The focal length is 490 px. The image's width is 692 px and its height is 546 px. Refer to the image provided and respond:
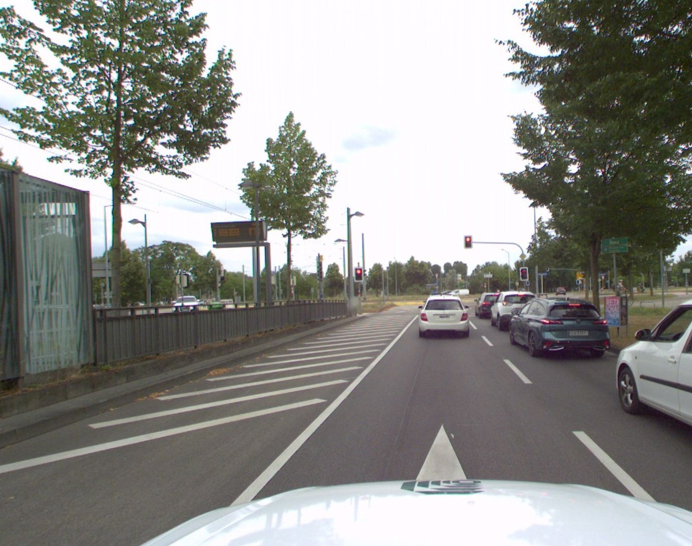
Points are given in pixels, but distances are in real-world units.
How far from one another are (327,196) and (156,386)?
12.0 metres

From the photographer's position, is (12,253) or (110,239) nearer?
(12,253)

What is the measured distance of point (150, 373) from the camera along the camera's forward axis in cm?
924

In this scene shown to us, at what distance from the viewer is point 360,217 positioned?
29.8 m

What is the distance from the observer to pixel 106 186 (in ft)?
31.4

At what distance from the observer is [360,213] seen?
29623mm

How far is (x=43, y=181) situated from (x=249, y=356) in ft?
19.1

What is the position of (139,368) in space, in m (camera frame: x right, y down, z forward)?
(-3.31, 1.59, 8.83)

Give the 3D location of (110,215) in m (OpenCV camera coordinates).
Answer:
(-3.98, -0.96, 9.53)

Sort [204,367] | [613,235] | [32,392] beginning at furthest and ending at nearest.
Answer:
[613,235], [204,367], [32,392]

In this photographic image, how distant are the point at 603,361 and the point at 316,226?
12.8 m

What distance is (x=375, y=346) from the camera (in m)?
14.3

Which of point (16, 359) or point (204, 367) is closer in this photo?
point (16, 359)

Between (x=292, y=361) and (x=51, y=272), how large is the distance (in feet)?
17.4

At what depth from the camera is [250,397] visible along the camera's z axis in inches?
305

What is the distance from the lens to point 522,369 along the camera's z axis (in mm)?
9368

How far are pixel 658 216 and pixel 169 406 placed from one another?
1473 cm

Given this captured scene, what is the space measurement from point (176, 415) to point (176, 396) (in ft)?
4.51

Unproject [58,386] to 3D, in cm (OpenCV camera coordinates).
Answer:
(-370, 152, 726)

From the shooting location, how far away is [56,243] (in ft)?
24.9

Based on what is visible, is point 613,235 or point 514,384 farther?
point 613,235

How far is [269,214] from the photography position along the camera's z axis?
1870 cm

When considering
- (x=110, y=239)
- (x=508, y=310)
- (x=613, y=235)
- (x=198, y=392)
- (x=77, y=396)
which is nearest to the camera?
(x=77, y=396)
